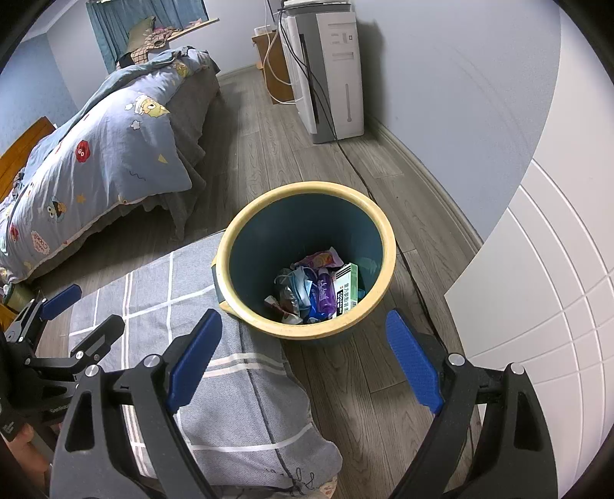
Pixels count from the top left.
Ranking the spot at pixel (184, 80) and the spot at pixel (456, 154) by distance from the camera, which comes out farther?
Answer:
the spot at pixel (184, 80)
Any trash in view? Reply YES or NO.
Answer:
YES
